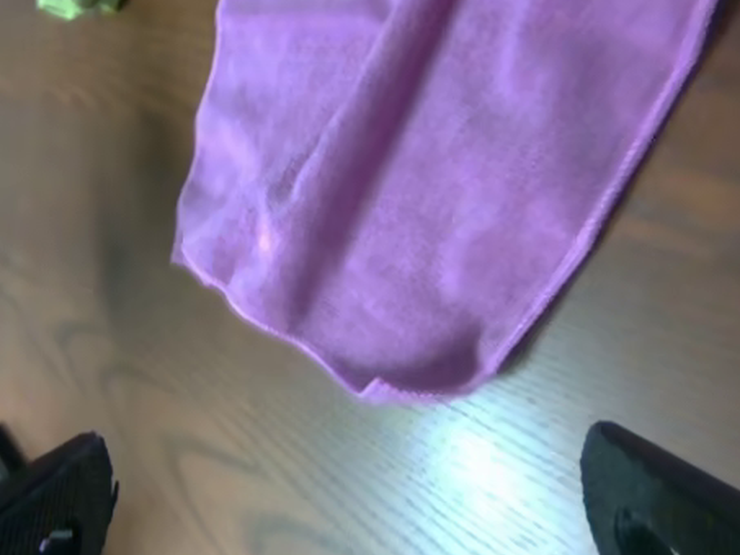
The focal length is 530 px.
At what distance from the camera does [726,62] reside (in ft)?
0.55

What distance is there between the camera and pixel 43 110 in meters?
0.52

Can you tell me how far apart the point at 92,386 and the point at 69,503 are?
0.41m

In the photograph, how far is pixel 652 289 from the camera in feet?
0.59

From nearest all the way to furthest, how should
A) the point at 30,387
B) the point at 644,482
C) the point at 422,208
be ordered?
the point at 644,482
the point at 422,208
the point at 30,387

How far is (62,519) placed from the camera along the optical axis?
8.0 centimetres

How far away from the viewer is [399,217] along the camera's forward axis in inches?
9.50

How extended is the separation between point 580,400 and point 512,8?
14.7cm

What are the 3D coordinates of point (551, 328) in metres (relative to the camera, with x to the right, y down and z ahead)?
(0.067, 0.019, 0.201)

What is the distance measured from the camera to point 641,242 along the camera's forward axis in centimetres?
18.2

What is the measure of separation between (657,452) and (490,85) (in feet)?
0.55

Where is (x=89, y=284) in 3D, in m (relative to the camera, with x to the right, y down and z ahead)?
(-0.246, 0.006, 0.447)

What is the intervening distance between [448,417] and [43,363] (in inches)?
18.30

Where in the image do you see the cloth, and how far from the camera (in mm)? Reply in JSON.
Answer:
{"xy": [438, 177], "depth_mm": 229}

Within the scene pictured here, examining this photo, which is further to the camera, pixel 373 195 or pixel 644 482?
pixel 373 195

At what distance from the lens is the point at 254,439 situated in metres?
0.31

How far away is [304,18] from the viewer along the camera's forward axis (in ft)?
0.92

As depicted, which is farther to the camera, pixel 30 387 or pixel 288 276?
pixel 30 387
